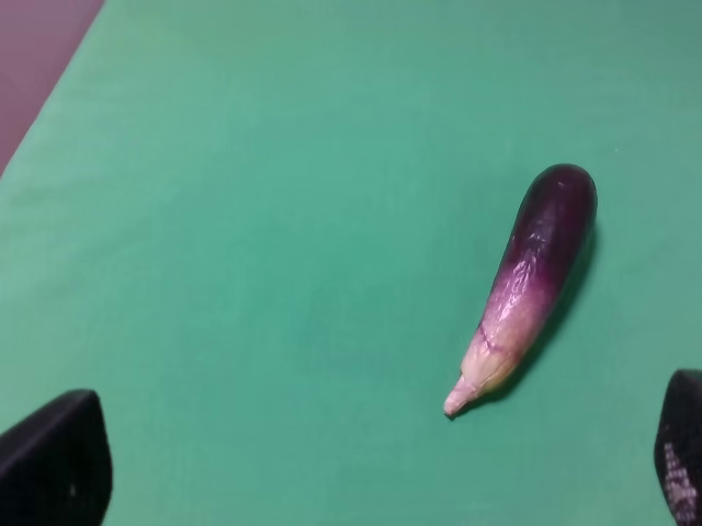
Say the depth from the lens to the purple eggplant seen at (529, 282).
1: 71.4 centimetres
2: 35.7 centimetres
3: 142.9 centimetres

2: 35.7 centimetres

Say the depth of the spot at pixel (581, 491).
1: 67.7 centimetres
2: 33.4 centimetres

2: 33.4 centimetres

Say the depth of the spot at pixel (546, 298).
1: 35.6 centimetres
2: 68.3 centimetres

1: 35.6 centimetres

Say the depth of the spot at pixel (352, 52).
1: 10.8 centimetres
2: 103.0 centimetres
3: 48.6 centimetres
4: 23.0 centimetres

3: 48.6 centimetres

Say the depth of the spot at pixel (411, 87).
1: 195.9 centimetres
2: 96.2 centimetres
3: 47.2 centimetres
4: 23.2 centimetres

3: 47.2 centimetres

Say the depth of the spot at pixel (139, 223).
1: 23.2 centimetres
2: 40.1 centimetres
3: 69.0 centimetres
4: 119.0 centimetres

2: 40.1 centimetres

